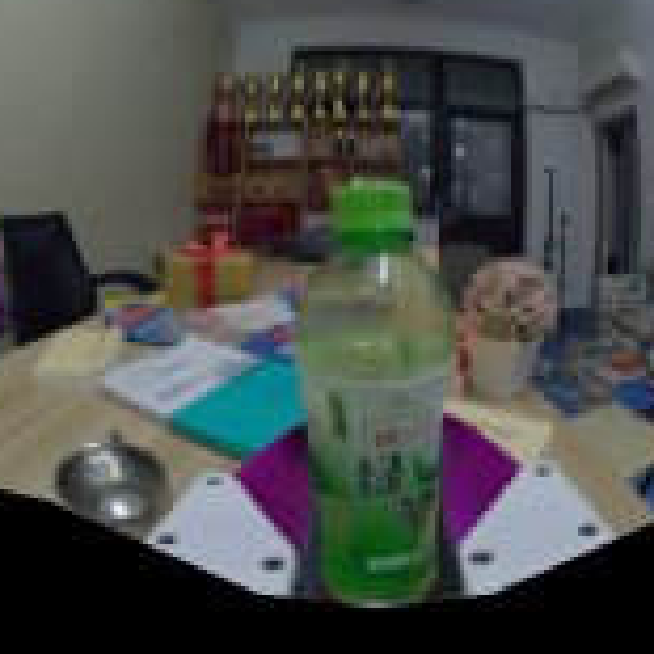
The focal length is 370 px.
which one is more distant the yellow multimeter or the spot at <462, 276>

yellow multimeter not found

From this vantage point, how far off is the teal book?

around 36.8 cm

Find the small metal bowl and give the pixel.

<107, 474>

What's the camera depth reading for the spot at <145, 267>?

around 260.4 cm

